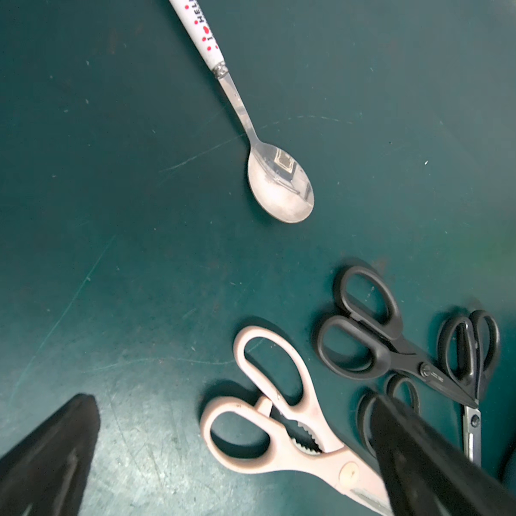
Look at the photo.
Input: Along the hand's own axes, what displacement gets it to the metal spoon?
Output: The move is 0.025 meters right, 0.046 meters up and 0.105 meters forward.
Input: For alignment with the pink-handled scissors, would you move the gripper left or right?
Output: That's right.
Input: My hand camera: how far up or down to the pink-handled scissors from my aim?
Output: Moving 0.120 meters down aligns it.
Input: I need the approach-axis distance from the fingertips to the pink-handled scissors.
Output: Close to 0.050 meters.
